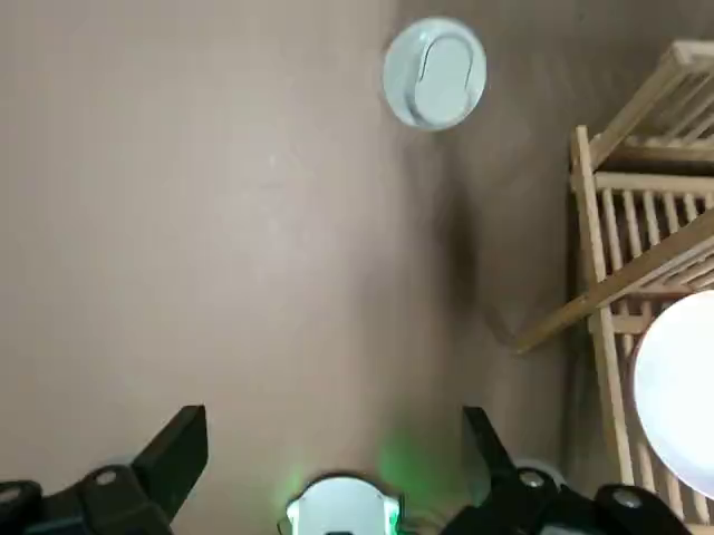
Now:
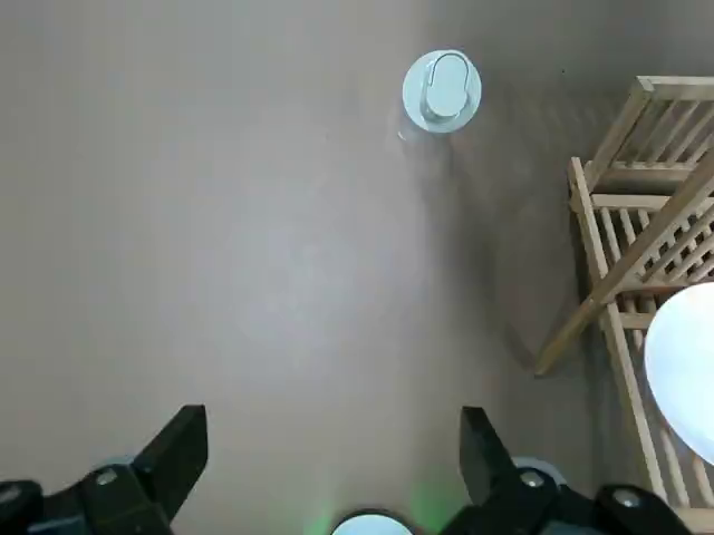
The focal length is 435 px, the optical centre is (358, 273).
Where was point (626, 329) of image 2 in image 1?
[616, 335]
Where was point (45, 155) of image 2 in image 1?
out of view
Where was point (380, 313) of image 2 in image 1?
[353, 291]
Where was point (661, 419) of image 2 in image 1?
[640, 432]
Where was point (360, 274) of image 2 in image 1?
[331, 250]
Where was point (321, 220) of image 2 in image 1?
[286, 189]
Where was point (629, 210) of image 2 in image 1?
[635, 192]
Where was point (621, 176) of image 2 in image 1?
[632, 153]
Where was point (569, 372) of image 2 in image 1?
[547, 350]
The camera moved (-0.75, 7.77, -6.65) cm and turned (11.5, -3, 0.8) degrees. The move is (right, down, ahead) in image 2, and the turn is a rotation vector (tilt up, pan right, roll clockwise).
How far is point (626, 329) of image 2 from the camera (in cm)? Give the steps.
Same point in image 1: (616, 335)
Lens distortion: small
With the camera's turn undone = (616, 335) rotated by (-11.5, 3, -0.8) degrees = (664, 428)
Parallax in y = 428 - 329 = 99 px
Pixels from centre = 428 - 273 = 155 px
Depth = (focal length · move down - pixels from centre · move ahead) / parallax = (435 · 7.77 - 155 · (-6.65)) / 99 = (3379.95 - (-1030.75)) / 99 = 4410.7 / 99 = 44.6 cm
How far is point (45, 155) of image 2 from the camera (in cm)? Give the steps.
Same point in image 1: out of view, so can't triangulate
Depth by eye ≈ 57.7 cm
